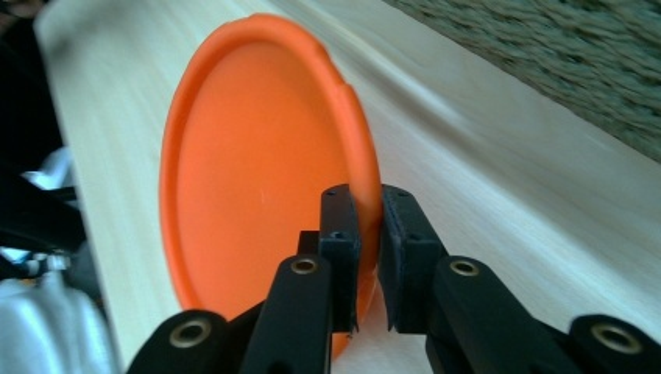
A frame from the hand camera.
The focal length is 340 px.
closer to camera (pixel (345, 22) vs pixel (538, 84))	pixel (538, 84)
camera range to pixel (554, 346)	48 millimeters
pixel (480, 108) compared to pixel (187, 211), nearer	pixel (480, 108)
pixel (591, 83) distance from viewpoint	120 millimeters
